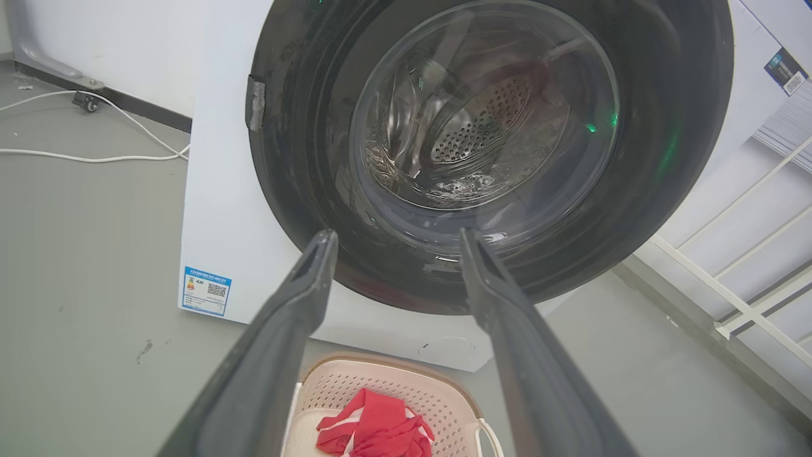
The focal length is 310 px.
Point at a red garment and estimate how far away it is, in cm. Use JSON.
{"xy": [376, 429], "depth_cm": 47.5}
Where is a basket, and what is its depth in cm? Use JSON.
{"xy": [345, 373], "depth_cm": 48.8}
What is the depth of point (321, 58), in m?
0.291
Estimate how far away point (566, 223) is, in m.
0.421
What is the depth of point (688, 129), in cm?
32.5
